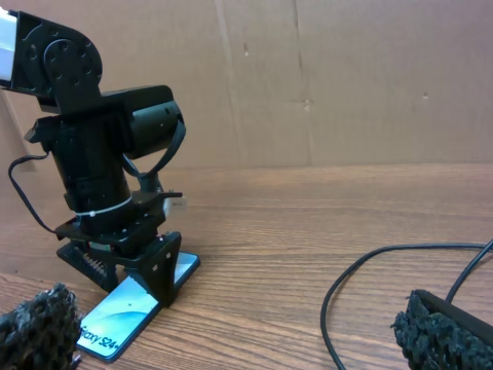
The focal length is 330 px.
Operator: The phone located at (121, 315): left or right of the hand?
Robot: Left, that's it.
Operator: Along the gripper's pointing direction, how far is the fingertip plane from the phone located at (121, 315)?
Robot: Close to 19.4 centimetres.
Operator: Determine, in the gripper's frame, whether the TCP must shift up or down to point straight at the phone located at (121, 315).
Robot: Shift down.
